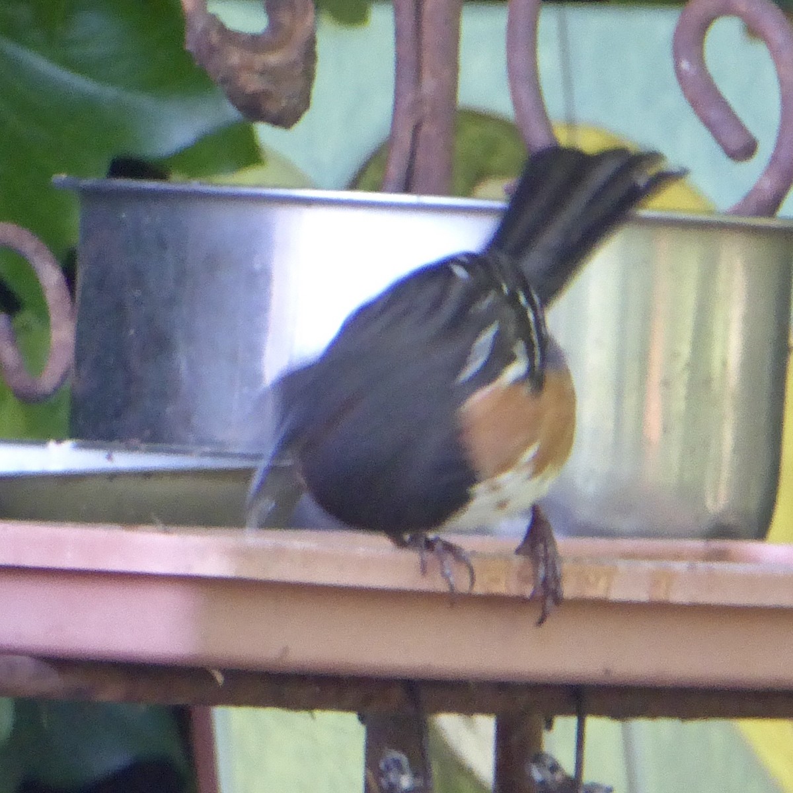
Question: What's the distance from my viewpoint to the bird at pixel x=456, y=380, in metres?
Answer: 0.559 m

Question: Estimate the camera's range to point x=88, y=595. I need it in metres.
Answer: 0.461 m

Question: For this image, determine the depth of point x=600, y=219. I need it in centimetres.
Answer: 62.6 cm

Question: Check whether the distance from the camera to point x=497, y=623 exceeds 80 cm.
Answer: nope

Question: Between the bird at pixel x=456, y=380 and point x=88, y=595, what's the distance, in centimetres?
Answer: 14.2 cm

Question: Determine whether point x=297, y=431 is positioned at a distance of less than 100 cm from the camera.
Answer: yep

